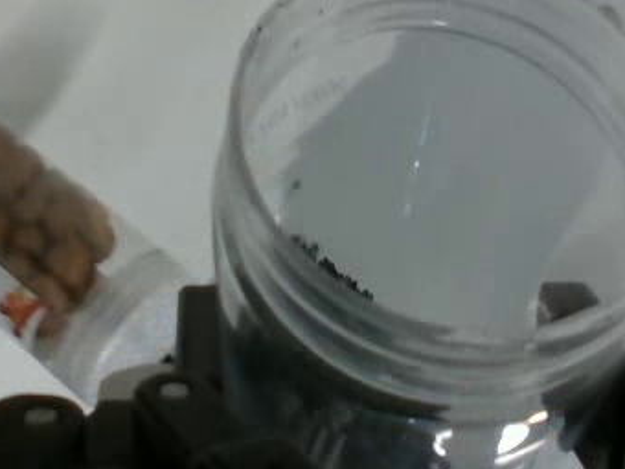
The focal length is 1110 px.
larger jar visible ... Yes.
3D distance between pixel (170, 67) and pixel (92, 427) ... 17.4 inches.
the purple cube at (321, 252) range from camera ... Not found.
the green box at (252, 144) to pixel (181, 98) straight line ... No green box in view.
